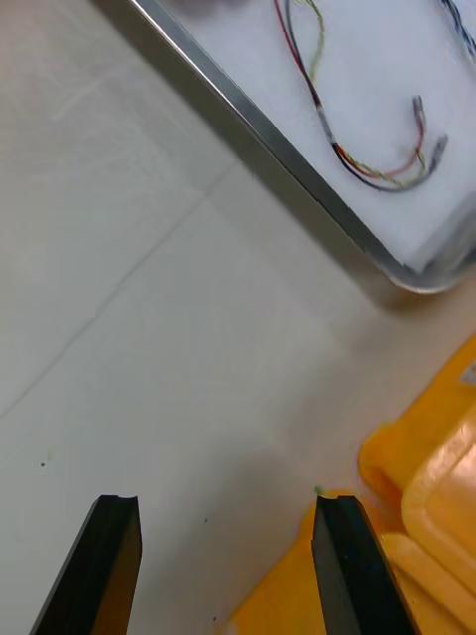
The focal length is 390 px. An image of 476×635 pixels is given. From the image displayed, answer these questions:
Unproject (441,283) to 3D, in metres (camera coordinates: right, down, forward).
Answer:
(0.130, -0.021, 0.238)

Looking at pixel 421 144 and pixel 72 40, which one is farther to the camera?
pixel 421 144

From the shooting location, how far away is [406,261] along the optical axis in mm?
272

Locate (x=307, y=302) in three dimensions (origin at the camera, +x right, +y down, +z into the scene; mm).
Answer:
(51, -10, 256)

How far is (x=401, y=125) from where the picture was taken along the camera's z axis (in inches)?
10.54

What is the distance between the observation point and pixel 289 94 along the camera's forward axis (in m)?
0.26

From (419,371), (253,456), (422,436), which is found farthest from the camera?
(419,371)

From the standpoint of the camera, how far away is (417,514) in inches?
8.06

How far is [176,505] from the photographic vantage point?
0.25 meters

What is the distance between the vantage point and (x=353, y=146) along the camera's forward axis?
26.3 centimetres

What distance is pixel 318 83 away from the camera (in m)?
0.26

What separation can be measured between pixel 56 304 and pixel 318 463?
19.8cm

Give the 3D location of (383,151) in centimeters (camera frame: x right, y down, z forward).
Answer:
(10.5, -11.4, 26.7)

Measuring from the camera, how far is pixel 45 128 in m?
0.23

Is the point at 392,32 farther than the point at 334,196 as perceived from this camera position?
Yes

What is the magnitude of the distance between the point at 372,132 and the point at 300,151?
0.05 meters

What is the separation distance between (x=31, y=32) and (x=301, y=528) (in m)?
0.35

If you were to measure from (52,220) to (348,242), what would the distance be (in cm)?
18.8

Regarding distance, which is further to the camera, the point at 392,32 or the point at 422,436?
the point at 392,32

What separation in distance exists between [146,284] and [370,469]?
19.2cm

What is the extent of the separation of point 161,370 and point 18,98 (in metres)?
0.18

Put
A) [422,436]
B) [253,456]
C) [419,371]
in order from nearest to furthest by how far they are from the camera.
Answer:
[422,436], [253,456], [419,371]

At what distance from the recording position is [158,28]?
0.23 meters
